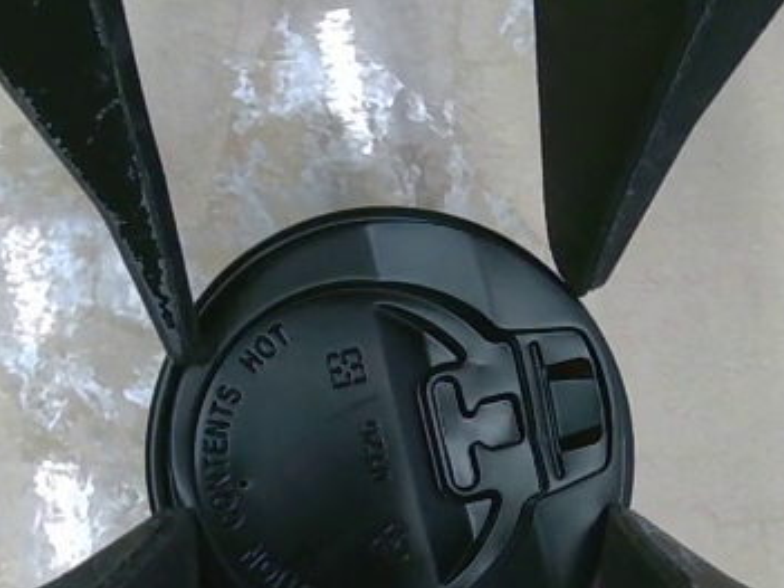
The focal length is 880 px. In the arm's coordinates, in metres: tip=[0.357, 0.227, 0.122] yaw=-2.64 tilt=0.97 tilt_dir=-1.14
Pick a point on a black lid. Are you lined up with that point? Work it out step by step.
Black lid: at (398, 452)
Spot straight below the gripper: (399, 528)
Error right in the picture: about -0.001 m
Error up in the picture: about 0.013 m
Picture right, in the arm's axes = (cos(yaw), sin(yaw)) = (cos(-2.64), sin(-2.64)) = (-0.877, -0.481)
Picture up, in the arm's axes = (-sin(yaw), cos(yaw)) = (0.481, -0.877)
Move = error right * picture right + error up * picture up = -0.001 * (-0.877, -0.481) + 0.013 * (0.481, -0.877) = (0.007, -0.011) m
New position = tip + move = (0.357, 0.227) + (0.007, -0.011) = (0.364, 0.216) m
Distance to move = sqrt(0.007^2 + (-0.011)^2) = 0.013 m
Lined up (within 0.02 m)? 0.013 < 0.02, so yes
